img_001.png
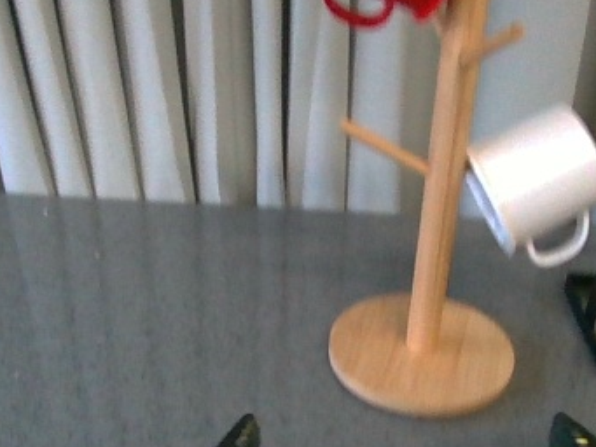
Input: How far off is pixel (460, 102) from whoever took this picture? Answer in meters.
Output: 0.381 meters.
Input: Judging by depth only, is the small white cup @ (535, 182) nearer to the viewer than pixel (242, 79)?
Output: Yes.
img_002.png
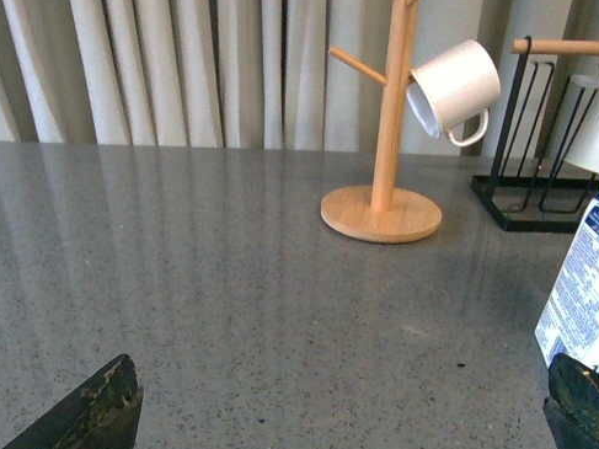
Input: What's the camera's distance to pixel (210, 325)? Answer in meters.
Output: 0.354 meters.
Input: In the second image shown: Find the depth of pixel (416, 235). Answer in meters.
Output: 0.478 meters.
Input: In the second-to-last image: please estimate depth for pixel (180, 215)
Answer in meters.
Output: 0.672 meters.
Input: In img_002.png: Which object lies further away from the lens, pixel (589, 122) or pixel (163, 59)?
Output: Pixel (163, 59).
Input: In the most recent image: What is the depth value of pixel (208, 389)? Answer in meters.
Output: 0.296 meters.
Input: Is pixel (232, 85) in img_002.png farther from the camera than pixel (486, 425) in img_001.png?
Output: Yes.
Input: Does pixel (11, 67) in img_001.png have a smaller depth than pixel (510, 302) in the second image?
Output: No.
